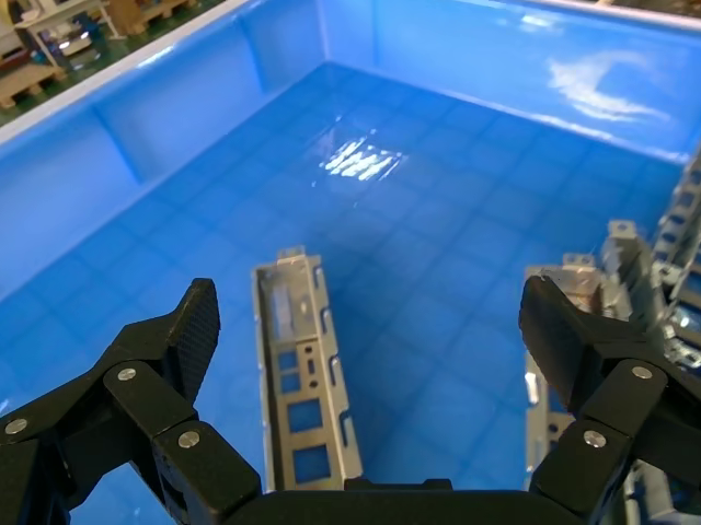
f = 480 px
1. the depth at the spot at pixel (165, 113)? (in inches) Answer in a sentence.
The camera is 13.0 inches from the spot at pixel (165, 113).
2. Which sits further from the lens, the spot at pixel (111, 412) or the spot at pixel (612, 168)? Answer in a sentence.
The more distant is the spot at pixel (612, 168).
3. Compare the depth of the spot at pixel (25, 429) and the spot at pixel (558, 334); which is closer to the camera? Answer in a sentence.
The spot at pixel (25, 429) sits closer.
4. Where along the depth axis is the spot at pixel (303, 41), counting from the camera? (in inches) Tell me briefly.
Roughly 15.8 inches.
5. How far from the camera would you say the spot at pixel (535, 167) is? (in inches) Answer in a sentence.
It's 12.1 inches away.
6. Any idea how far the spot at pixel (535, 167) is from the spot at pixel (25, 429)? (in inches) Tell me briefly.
Estimated: 11.7 inches.
